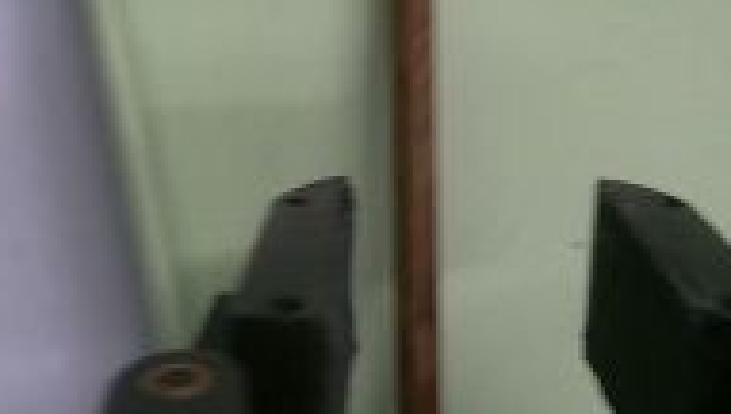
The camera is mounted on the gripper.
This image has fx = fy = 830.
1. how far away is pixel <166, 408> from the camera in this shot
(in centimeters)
6.8 centimeters
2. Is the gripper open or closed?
It is open
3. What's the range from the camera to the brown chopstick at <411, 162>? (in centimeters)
12.7 centimeters
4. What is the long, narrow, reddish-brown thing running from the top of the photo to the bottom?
It looks like a thin wooden stick or strip.
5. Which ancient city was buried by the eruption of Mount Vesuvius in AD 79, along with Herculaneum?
Pompeii
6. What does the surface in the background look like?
A plain, pale green surface
